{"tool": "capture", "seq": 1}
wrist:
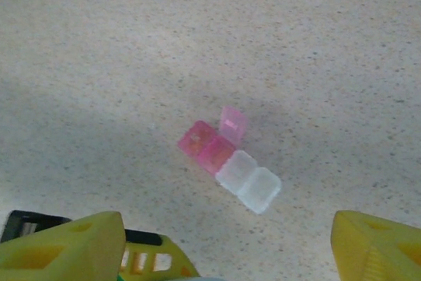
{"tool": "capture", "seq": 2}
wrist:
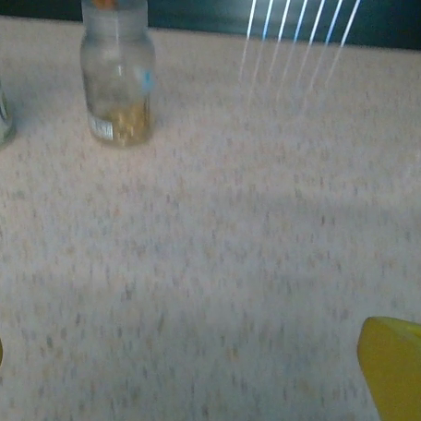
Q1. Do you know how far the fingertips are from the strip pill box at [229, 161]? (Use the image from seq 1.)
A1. The fingertips are 21.7 centimetres from the strip pill box at [229, 161].

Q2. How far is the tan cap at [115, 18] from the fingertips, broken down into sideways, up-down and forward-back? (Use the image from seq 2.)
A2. That's 3.6 centimetres left, 7.6 centimetres up and 16.6 centimetres forward.

